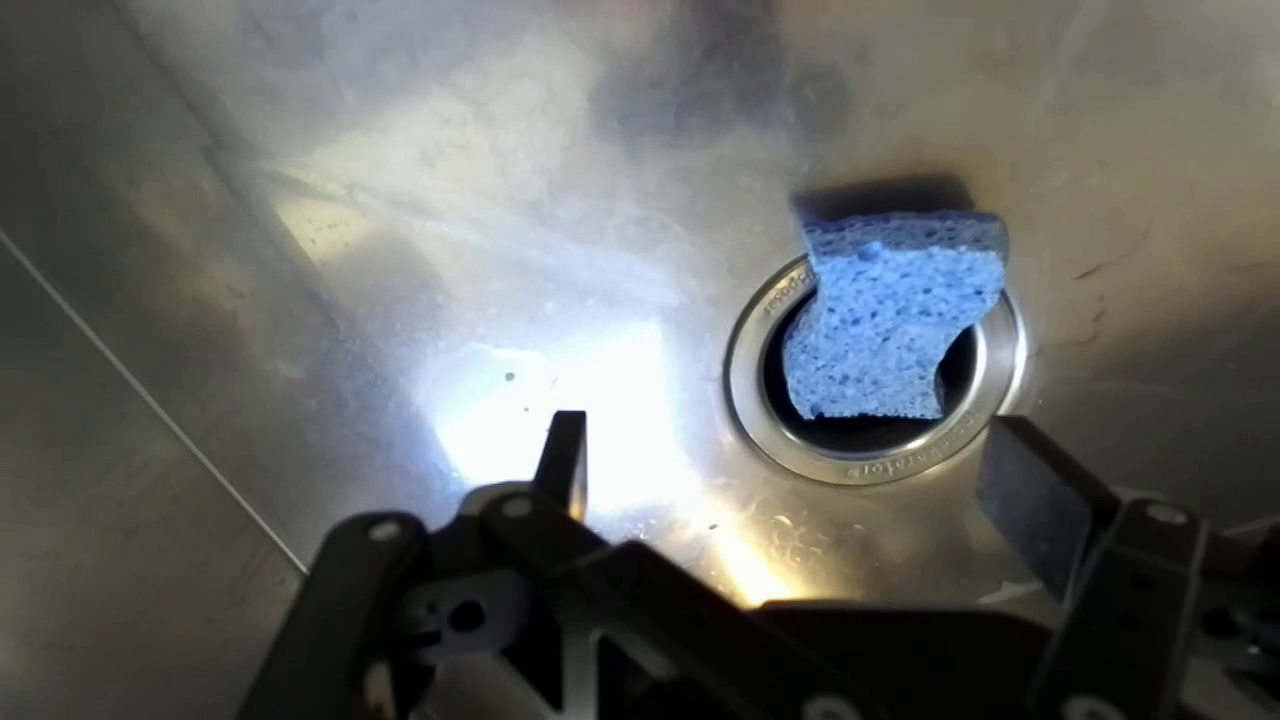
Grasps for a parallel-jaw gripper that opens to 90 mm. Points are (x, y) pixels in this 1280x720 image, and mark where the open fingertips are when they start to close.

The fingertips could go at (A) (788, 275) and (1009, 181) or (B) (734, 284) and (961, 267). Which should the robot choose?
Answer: A

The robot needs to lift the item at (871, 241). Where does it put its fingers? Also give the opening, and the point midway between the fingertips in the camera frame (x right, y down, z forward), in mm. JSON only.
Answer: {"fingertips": [[776, 270], [1013, 269]], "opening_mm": 86, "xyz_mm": [91, -34, 269]}

